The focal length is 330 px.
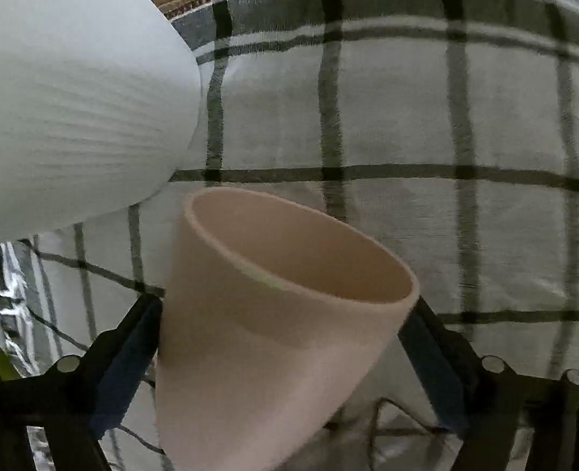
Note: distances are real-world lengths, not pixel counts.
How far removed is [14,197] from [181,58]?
95mm

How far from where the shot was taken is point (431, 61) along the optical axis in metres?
0.11

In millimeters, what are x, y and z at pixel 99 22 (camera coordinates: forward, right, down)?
(71, -57, -63)

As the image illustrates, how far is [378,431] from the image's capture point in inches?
5.28

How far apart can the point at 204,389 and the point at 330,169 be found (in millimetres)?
93

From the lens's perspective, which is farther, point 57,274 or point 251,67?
point 57,274

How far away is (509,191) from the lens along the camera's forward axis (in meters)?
0.11

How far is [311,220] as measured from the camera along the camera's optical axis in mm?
122

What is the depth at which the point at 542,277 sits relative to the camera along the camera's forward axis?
0.11 metres

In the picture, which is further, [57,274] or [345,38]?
[57,274]

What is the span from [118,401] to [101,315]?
13.0 centimetres

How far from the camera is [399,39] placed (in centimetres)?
11.3

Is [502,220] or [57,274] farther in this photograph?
[57,274]

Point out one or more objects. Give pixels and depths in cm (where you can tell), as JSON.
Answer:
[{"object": "white plant pot", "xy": [6, 81]}, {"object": "checked cloth", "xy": [470, 124], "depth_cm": 11.0}]

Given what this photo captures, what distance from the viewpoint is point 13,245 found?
18.9 centimetres

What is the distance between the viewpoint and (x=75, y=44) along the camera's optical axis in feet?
0.21

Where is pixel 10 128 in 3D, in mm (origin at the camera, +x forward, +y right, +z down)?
(56, -69, -25)

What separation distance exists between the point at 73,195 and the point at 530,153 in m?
0.17
